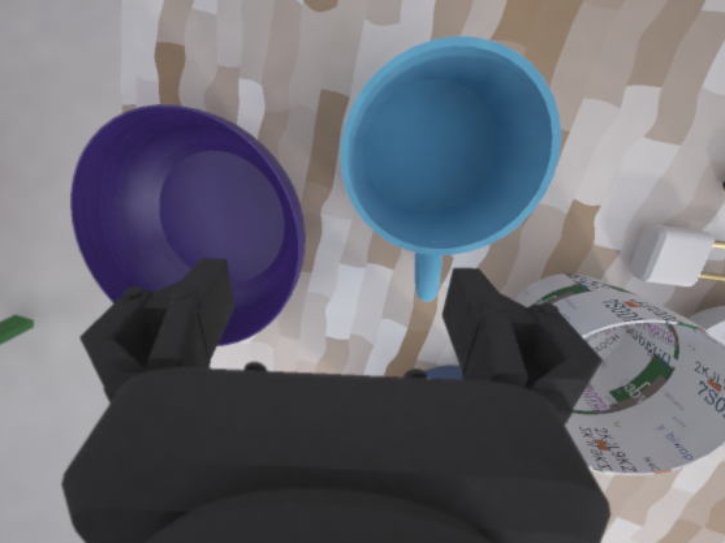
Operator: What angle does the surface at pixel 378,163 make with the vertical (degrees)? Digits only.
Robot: 90
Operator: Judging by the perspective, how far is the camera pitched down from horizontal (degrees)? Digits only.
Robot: 68
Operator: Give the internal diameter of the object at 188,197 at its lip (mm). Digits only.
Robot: 144
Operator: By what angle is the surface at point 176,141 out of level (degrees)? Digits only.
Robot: 47
